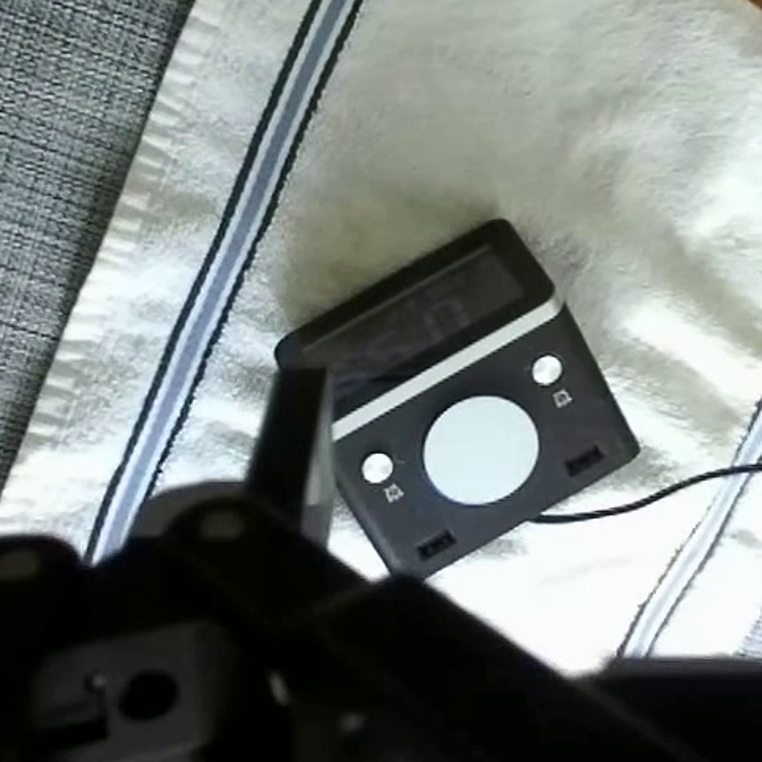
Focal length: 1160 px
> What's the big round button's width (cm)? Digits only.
4.0
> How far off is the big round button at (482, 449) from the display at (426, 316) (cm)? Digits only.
5.1
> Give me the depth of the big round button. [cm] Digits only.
40.0
